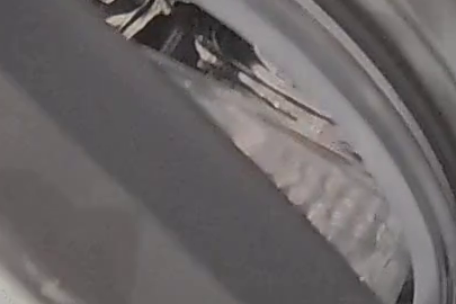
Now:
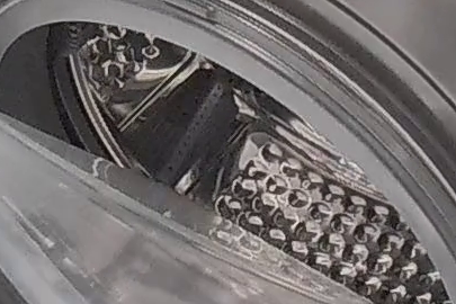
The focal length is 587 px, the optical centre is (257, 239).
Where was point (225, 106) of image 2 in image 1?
[186, 51]
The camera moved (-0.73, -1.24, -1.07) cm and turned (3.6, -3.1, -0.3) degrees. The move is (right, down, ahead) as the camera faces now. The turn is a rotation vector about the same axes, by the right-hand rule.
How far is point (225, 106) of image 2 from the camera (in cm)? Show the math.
In image 1: (186, 51)
Lens distortion: too large to triangulate
Depth ≈ 60.9 cm
